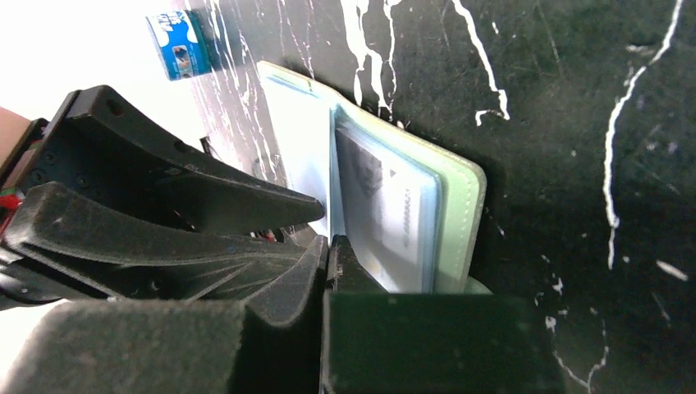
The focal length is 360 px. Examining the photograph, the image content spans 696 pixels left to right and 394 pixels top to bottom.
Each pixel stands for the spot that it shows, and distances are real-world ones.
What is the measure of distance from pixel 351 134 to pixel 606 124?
8.2 centimetres

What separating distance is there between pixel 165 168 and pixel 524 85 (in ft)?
0.514

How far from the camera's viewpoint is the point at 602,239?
73 millimetres

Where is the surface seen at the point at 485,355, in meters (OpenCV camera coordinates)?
(0.012, 0.013, 0.030)

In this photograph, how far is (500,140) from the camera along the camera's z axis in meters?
0.087

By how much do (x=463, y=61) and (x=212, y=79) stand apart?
36.5 cm

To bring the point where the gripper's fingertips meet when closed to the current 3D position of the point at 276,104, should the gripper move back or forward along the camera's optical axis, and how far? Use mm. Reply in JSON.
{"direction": "forward", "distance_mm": 46}

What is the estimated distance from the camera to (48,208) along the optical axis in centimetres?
11.5

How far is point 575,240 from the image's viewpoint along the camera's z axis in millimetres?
79

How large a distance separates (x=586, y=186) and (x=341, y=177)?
0.308 ft

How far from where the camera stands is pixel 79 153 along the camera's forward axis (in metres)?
0.148

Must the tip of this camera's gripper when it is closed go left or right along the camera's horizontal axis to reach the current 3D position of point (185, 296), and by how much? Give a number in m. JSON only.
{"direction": "left", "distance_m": 0.067}

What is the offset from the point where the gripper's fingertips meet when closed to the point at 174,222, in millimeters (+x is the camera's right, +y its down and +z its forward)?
(-87, -6, 44)

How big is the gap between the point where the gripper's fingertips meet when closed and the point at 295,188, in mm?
86

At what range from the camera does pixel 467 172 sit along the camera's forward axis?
9.3 centimetres

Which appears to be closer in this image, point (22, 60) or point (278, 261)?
point (278, 261)

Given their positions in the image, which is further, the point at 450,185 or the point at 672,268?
the point at 450,185

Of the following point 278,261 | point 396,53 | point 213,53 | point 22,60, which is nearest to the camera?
point 396,53

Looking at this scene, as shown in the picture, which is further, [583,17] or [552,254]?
[552,254]

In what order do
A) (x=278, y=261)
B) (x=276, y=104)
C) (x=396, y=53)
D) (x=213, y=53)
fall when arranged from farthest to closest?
(x=213, y=53)
(x=276, y=104)
(x=278, y=261)
(x=396, y=53)

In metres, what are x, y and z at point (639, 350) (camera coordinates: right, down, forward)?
(0.062, 0.032, 0.075)

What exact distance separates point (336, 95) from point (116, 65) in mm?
595

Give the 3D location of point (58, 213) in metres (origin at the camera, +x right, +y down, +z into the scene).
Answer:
(-0.097, 0.004, 0.118)

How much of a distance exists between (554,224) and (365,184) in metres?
0.066

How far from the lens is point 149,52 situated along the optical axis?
0.589 meters

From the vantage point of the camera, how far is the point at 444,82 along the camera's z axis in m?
0.096

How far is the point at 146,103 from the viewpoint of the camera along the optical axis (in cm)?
61.4
